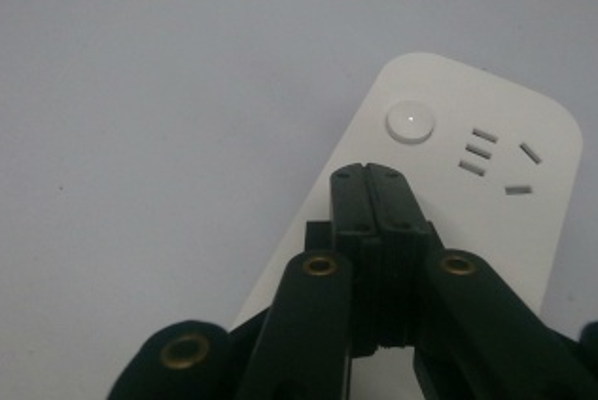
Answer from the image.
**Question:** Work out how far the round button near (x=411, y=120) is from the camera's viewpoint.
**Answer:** about 128 mm

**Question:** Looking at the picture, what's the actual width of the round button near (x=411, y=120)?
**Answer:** about 15 mm

